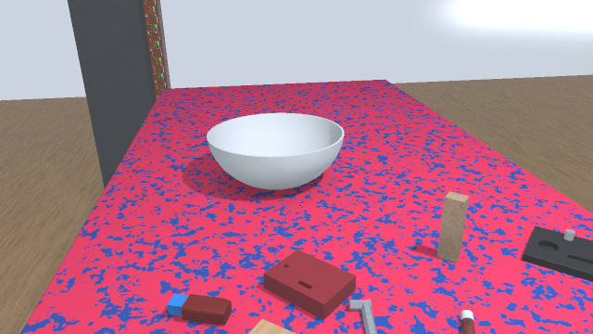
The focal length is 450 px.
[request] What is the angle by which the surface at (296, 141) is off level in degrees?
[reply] 53
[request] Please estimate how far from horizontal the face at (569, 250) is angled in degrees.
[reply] 0
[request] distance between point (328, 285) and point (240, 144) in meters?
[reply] 0.36
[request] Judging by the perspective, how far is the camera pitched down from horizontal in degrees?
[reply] 23
